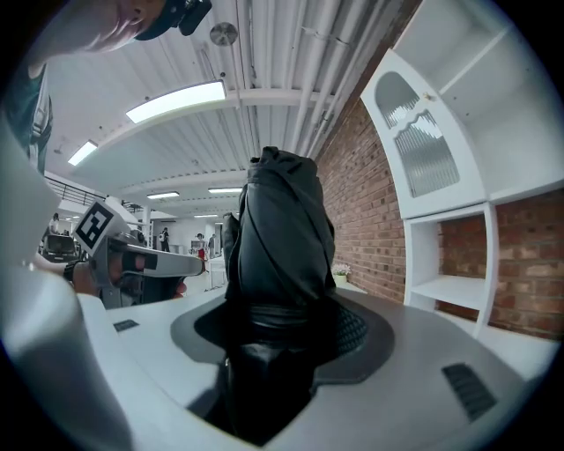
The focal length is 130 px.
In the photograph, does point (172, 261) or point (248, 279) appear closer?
point (248, 279)

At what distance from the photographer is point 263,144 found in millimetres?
2178

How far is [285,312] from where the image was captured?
7.8cm

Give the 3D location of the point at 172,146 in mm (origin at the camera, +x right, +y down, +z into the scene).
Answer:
(-2025, -1384, 1794)

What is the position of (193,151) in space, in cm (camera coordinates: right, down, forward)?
(-172.3, -137.1, 207.1)

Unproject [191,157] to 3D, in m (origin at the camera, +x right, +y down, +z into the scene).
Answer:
(-1.887, -1.345, 2.245)

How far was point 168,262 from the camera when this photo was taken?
0.407 ft

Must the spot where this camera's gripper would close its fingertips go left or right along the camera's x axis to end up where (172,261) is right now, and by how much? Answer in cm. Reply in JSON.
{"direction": "left", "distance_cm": 12.6}

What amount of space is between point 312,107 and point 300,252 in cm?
180.1

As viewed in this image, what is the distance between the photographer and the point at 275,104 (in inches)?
46.56

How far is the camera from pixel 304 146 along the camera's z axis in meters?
1.741

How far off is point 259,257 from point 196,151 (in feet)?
9.790

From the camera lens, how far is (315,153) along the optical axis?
1972 millimetres

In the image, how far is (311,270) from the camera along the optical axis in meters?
0.087

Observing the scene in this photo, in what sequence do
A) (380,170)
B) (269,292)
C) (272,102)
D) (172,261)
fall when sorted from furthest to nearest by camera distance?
(272,102), (380,170), (172,261), (269,292)

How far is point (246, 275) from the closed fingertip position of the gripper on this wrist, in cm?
3.4

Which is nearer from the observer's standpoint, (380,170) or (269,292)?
(269,292)

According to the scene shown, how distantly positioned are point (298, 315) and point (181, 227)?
19.504ft

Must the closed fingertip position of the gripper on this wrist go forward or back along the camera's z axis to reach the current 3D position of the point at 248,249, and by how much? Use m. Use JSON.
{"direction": "back", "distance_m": 0.021}

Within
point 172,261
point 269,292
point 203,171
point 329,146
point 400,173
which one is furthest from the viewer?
point 203,171

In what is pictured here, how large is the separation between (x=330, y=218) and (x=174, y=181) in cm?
381.3

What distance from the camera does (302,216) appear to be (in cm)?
9.3

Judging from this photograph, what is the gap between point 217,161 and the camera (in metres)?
2.563

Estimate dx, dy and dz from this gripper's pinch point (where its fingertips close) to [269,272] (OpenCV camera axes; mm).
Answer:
(-2, -21, -25)

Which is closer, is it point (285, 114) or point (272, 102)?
point (272, 102)

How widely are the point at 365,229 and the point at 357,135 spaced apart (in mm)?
836

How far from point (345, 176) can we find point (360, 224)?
0.519 m
